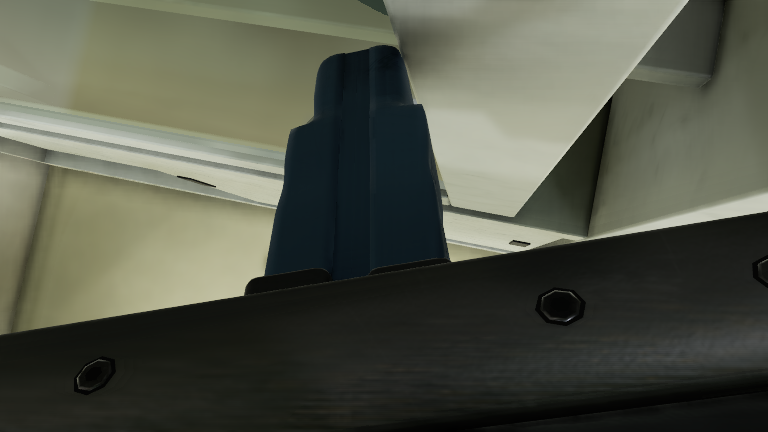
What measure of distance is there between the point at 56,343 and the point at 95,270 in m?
1.33

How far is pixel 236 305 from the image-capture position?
0.07m

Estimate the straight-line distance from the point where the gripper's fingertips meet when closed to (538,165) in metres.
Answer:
0.11

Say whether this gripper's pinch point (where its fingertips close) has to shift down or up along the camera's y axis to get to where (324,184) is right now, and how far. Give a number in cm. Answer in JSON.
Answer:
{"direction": "down", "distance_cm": 2.7}

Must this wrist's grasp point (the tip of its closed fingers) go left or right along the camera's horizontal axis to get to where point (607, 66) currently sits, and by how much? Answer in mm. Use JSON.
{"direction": "right", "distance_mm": 49}

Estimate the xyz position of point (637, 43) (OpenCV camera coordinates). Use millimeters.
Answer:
(45, -30, 107)

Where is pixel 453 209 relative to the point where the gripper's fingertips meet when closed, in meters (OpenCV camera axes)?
(0.059, 0.027, 0.326)

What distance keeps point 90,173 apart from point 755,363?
4.624 ft

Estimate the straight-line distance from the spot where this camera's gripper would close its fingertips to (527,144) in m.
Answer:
0.08

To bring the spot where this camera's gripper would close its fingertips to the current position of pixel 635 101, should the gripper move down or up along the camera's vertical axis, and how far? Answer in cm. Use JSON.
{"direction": "up", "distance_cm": 4.1}

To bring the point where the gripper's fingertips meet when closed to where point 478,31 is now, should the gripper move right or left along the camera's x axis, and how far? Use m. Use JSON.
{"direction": "right", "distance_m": 0.022}

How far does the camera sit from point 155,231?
4.133ft

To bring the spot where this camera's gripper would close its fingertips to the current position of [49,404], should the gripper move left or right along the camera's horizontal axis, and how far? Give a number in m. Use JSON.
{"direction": "left", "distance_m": 0.032}

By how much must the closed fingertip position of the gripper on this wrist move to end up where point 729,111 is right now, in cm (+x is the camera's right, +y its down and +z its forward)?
(13.1, -0.6, 7.2)

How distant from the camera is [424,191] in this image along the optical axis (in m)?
0.10

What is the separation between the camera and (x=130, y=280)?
1258mm

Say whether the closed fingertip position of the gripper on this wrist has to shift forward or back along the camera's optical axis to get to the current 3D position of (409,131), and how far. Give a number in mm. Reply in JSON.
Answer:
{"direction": "back", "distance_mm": 38}

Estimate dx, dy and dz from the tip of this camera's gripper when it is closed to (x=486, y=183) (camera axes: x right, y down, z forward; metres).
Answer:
(0.057, 0.015, 0.164)

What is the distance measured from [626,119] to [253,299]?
38.2 centimetres

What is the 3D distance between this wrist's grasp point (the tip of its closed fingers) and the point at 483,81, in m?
0.03
